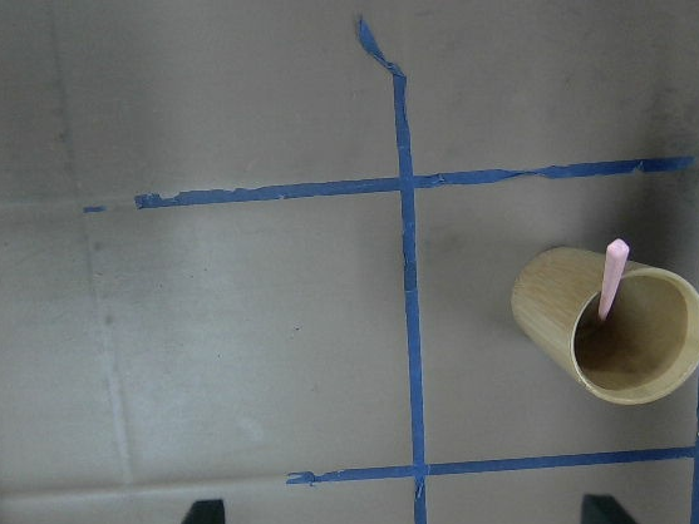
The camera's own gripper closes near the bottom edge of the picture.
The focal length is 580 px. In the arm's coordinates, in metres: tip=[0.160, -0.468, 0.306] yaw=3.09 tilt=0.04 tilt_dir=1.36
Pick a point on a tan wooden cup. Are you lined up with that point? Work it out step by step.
Tan wooden cup: at (634, 357)
Going straight down, the gripper lands at: (375, 322)
Gap right in the picture ~ 0.173 m
Gap up in the picture ~ -0.013 m
Picture right, in the arm's axes = (cos(yaw), sin(yaw)) = (cos(3.09), sin(3.09)) = (-0.999, 0.052)
Picture up, in the arm's axes = (-sin(yaw), cos(yaw)) = (-0.052, -0.999)
Move = gap right * picture right + gap up * picture up = 0.173 * (-0.999, 0.052) + (-0.013) * (-0.052, -0.999) = (-0.172, 0.022) m
New position = tip + move = (0.160, -0.468) + (-0.172, 0.022) = (-0.012, -0.446) m
Length of the move = sqrt((-0.172)**2 + 0.022**2) = 0.173 m
Lined up (within 0.02 m)? 0.173 >= 0.02, so no
